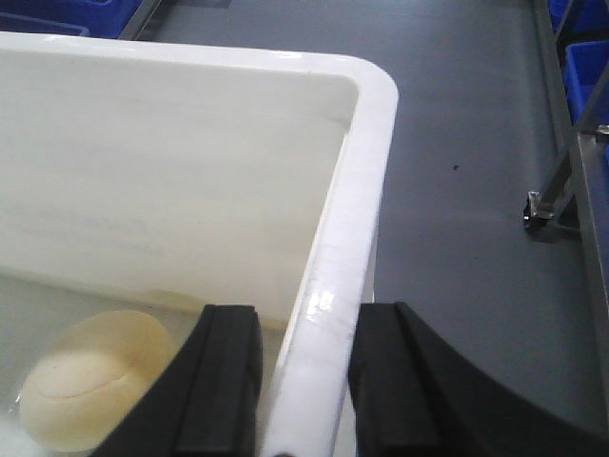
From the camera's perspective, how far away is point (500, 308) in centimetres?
120.2

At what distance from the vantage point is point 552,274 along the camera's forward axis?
125.3cm

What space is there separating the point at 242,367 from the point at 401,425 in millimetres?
30

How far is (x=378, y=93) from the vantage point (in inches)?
7.17

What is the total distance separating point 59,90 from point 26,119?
1.38 inches

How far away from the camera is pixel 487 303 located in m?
1.215

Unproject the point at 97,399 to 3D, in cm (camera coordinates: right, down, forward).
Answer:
(-12.3, 11.2, 28.4)

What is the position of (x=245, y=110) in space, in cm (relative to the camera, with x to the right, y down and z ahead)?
(-2.6, -4.5, 21.0)

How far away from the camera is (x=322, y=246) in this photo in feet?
0.452

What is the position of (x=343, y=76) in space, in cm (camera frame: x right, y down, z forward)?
(1.6, -5.5, 18.9)

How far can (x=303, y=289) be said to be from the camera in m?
0.127

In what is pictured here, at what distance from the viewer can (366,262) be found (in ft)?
0.445

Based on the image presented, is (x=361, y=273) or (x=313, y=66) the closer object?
(x=361, y=273)

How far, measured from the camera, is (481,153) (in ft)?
5.124

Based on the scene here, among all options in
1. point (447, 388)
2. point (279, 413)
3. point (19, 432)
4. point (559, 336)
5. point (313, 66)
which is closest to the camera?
point (447, 388)

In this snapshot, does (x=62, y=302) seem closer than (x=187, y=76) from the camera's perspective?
No

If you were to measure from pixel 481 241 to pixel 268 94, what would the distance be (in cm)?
124.5

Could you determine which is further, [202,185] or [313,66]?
[202,185]

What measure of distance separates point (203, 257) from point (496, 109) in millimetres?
1615

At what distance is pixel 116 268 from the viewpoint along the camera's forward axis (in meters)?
0.350

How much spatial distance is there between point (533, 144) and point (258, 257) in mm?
1516

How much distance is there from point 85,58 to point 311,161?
0.372ft

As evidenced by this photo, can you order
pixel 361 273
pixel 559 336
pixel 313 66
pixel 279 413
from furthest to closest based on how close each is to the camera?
pixel 559 336, pixel 313 66, pixel 361 273, pixel 279 413
